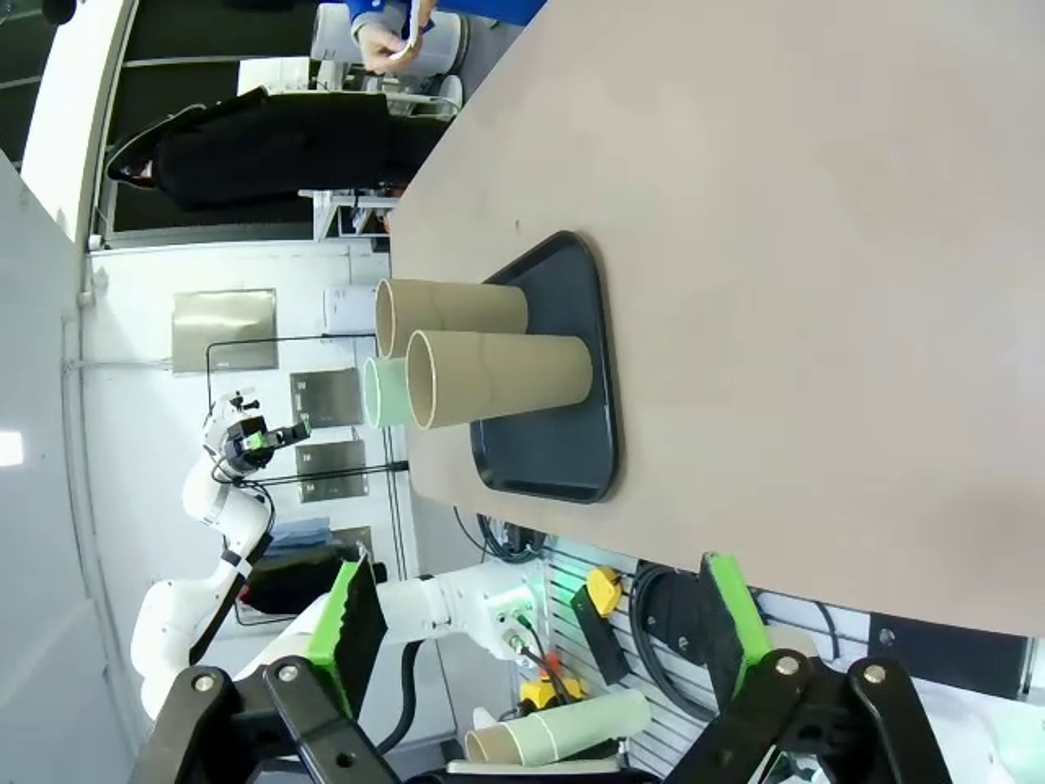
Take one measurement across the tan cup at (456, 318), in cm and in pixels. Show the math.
Real size: about 16.9 cm
Opposite edges: (376, 318), (528, 318)
Size in pixels = 528 - 376 = 152 px
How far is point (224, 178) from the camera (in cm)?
201.6
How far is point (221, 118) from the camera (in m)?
1.937
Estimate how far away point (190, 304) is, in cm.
371.7
